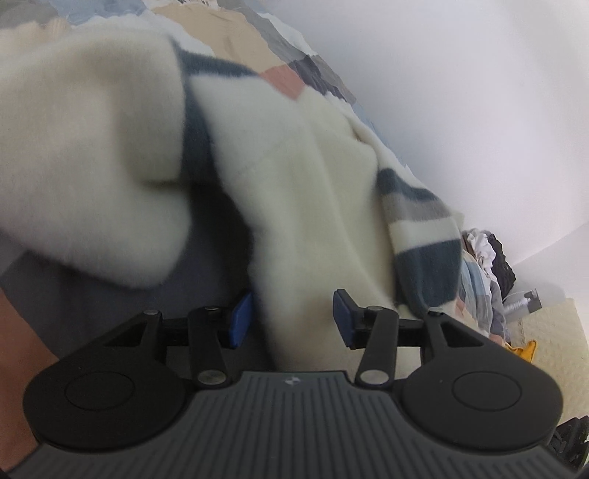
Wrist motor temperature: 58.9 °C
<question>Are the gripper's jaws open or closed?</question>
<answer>The gripper is open.</answer>
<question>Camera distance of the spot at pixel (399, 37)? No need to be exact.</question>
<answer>approximately 102 cm</answer>
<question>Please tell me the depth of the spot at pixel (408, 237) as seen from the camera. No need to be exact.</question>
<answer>approximately 30 cm</answer>
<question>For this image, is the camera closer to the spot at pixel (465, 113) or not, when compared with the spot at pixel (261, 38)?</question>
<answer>no</answer>
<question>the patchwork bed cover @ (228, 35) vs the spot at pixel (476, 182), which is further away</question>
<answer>the spot at pixel (476, 182)</answer>
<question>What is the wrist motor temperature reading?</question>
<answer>58.9 °C</answer>
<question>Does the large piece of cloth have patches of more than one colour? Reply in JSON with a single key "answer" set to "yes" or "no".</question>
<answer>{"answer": "yes"}</answer>
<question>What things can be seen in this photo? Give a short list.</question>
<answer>Patchwork fabric, black gripper, pale rounded shapes, black-and-white item</answer>
